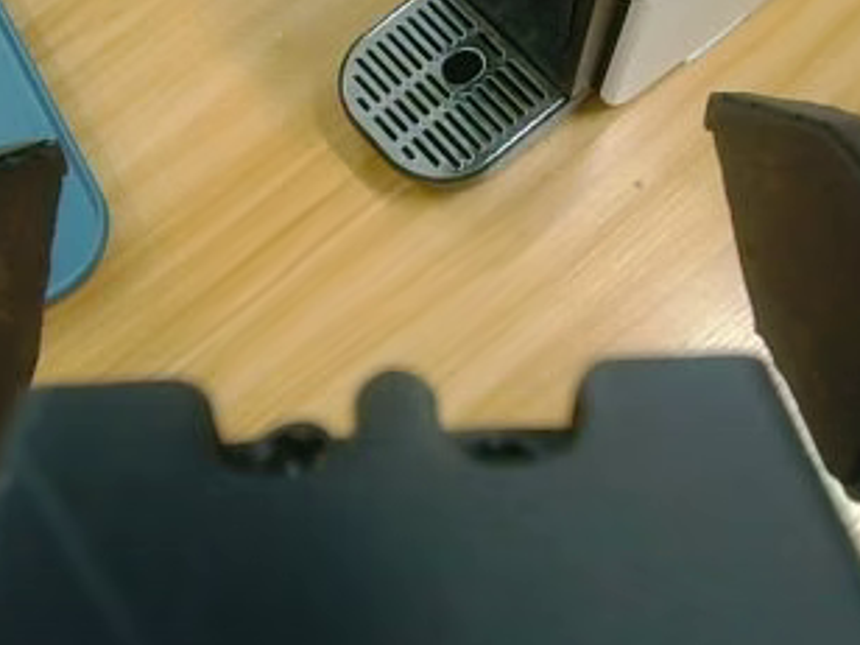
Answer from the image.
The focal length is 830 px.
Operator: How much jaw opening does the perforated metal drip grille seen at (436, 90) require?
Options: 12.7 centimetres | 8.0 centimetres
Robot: 8.0 centimetres
